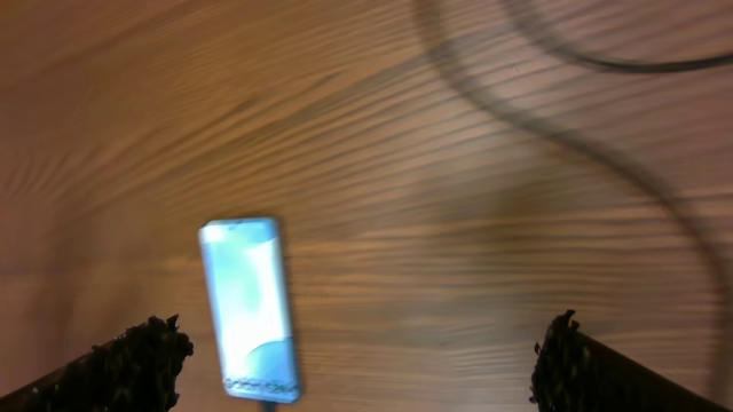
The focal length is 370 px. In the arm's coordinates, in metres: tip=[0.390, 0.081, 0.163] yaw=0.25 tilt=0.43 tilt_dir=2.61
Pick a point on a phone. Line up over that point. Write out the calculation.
Phone: at (241, 240)
Going straight down, the gripper lands at: (442, 225)
Gap right in the image ≈ -0.163 m
Gap up in the image ≈ -0.022 m
Image right, in the arm's axes = (cos(yaw), sin(yaw)) = (cos(0.25), sin(0.25)) = (0.969, 0.247)
Image up, in the arm's axes = (-sin(yaw), cos(yaw)) = (-0.247, 0.969)
Move = gap right × image right + gap up × image up = -0.163 × (0.969, 0.247) + (-0.022) × (-0.247, 0.969) = (-0.153, -0.062) m
Goal = tip + move = (0.390, 0.081) + (-0.153, -0.062) = (0.237, 0.019) m
Length of the move = √((-0.153)² + (-0.062)²) = 0.165 m
Lined up before moving (within 0.02 m)? 0.165 ≥ 0.02, so no
